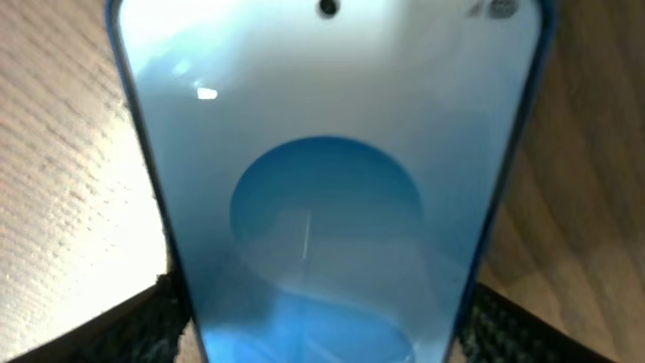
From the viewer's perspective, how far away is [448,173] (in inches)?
2.96

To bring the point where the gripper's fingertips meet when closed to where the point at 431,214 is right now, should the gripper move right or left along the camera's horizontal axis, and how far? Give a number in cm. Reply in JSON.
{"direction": "right", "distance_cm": 2.7}

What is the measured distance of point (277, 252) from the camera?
8.3 cm

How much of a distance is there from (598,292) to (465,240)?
0.053 meters

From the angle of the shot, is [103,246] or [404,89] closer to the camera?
[404,89]

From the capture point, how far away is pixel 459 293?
90 mm

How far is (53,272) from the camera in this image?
9.2 centimetres

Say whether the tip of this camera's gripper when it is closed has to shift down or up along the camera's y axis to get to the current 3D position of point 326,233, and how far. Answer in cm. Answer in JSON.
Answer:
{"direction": "up", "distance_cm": 2.1}

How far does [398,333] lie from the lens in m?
0.094

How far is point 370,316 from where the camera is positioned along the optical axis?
3.61 inches

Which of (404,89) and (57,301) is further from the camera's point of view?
(57,301)

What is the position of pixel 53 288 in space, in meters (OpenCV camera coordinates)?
(-0.079, 0.031, 0.095)

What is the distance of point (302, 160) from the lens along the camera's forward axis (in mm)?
73

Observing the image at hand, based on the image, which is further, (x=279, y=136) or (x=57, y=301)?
(x=57, y=301)

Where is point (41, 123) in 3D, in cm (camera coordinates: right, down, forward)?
(-6.2, -1.3, 7.1)

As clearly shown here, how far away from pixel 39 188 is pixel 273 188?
0.188ft

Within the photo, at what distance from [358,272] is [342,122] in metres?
0.040

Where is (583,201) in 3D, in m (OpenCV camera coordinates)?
(0.066, 0.005, 0.083)

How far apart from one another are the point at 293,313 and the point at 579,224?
0.081m

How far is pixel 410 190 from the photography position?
7.6 cm

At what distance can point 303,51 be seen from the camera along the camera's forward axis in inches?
2.50

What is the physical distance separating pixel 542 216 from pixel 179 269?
3.83 inches

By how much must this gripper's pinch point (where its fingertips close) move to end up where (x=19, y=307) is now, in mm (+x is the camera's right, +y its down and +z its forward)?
(-91, 4, 3)

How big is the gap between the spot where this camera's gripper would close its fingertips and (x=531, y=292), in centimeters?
6.4
